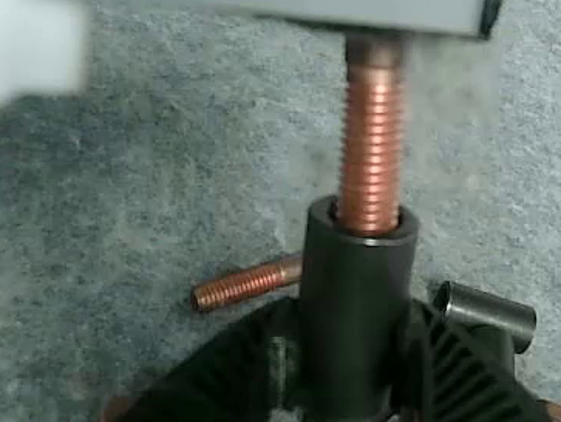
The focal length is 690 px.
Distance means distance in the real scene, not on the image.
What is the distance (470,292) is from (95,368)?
0.403 ft

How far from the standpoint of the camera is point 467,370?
10.5cm

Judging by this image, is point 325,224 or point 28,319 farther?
point 28,319

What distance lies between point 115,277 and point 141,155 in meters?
0.053

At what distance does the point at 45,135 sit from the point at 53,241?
4.6 cm

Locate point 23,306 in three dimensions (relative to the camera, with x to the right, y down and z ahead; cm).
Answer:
(-7.2, 2.7, 21.4)

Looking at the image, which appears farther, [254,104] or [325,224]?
[254,104]

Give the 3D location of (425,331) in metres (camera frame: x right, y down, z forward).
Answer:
(0.025, 0.021, 0.117)

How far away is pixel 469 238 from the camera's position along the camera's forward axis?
278 mm

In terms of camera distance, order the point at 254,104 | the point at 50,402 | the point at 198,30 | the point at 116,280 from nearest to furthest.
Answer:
the point at 50,402 < the point at 116,280 < the point at 254,104 < the point at 198,30

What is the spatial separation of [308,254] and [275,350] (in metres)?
0.016

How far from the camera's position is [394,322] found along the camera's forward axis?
119 mm

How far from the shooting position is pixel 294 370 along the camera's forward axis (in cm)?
12.0

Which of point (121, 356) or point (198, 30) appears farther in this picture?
point (198, 30)

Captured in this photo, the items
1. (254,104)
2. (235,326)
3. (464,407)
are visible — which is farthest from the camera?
(254,104)

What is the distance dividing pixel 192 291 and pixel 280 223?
0.153ft

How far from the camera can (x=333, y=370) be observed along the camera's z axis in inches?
4.69

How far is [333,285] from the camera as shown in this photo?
4.48 inches

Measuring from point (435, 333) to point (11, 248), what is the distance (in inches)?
5.93

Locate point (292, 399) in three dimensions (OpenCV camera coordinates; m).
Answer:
(0.002, 0.032, 0.122)

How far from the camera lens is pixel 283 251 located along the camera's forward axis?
9.87 inches

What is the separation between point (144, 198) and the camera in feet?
0.819

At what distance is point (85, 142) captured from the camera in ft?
0.849
